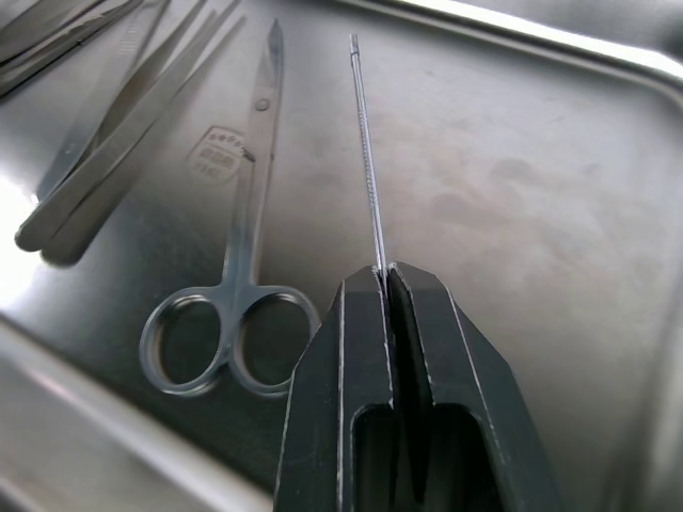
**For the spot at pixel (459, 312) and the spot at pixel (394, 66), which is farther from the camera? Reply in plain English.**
The spot at pixel (394, 66), I'd say.

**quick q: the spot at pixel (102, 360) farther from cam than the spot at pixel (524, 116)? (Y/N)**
N

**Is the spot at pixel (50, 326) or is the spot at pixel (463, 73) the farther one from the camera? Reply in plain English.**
My answer is the spot at pixel (463, 73).

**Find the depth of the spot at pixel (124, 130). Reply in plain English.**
About 5.8 inches.

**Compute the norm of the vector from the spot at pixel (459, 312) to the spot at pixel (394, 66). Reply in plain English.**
I'd say 4.5 inches.

